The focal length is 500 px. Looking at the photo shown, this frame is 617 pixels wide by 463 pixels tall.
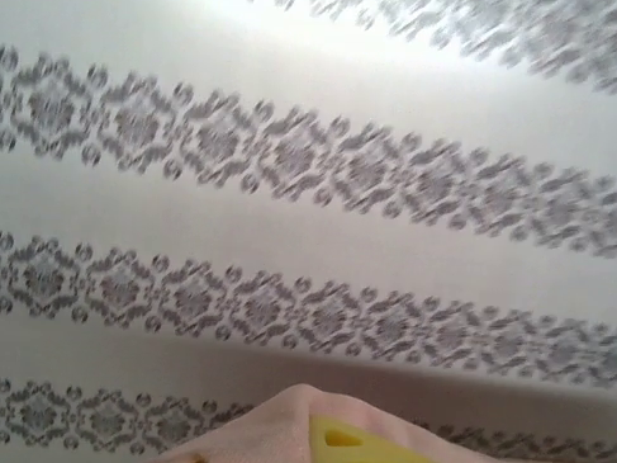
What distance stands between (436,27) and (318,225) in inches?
6.80

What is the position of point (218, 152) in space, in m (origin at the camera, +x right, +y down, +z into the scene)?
(-0.069, -0.059, 0.382)

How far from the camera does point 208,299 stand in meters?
0.42

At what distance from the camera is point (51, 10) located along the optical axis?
337 millimetres

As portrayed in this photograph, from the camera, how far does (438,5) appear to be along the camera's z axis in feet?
1.23

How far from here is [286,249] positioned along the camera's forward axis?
16.32 inches

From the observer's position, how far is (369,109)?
0.39 meters

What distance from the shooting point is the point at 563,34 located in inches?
15.47

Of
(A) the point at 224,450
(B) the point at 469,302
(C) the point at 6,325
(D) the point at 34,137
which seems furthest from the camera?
(B) the point at 469,302

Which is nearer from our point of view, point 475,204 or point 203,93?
point 203,93

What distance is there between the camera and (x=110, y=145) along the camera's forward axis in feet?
1.21

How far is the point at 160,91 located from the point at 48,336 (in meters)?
0.22

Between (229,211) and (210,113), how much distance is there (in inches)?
2.99

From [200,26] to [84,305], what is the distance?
0.24 metres

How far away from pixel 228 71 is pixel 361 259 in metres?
0.18

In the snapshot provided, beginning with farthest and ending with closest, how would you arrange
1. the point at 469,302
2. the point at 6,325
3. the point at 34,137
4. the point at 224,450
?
the point at 469,302 > the point at 6,325 > the point at 34,137 > the point at 224,450

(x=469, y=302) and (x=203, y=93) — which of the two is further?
(x=469, y=302)

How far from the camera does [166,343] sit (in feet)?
1.40

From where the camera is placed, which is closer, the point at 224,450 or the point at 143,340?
the point at 224,450

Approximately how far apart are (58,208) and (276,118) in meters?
0.18

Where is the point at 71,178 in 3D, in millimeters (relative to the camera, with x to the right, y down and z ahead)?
(-178, -40, 372)

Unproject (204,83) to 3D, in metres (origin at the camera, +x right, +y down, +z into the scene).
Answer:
(-0.075, -0.107, 0.366)

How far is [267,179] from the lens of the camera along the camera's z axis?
1.294ft
